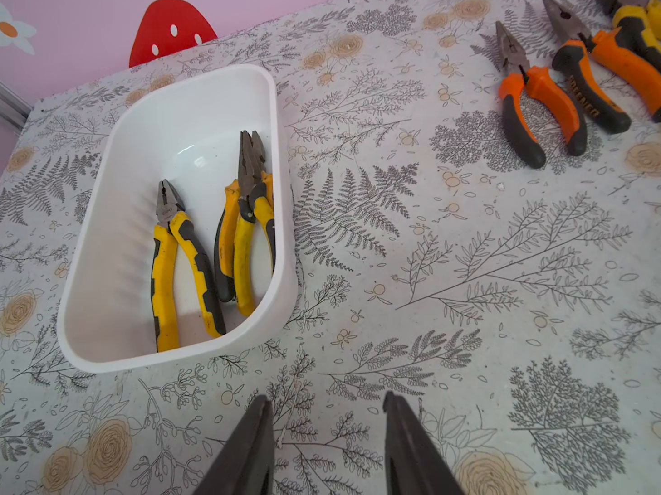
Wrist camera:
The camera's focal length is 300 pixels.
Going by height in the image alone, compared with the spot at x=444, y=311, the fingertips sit lower.
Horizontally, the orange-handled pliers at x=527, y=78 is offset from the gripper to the right.
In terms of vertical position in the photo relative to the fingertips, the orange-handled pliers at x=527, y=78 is further up.
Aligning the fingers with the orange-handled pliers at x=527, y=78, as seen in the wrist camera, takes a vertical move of 81 mm up.
